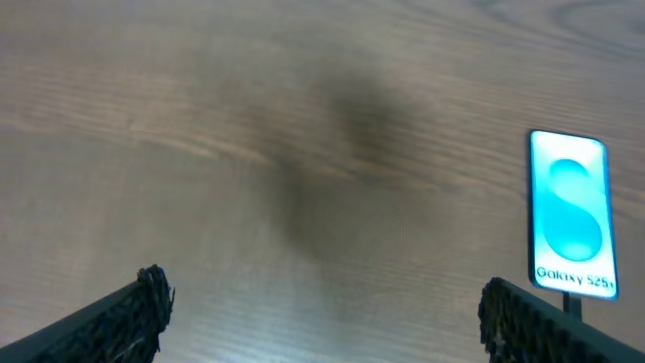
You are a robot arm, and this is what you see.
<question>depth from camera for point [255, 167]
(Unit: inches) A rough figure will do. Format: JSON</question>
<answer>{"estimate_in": 13}</answer>
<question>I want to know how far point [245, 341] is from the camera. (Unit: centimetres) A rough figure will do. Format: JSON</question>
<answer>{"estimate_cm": 27}</answer>
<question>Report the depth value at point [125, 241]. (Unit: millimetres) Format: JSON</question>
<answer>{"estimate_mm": 295}</answer>
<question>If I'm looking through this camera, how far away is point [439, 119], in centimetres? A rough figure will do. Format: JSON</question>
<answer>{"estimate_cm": 34}</answer>
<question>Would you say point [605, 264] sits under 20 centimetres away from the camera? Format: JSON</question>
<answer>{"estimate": false}</answer>
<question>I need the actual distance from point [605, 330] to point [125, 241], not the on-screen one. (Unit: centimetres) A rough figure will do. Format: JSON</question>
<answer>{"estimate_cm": 43}</answer>
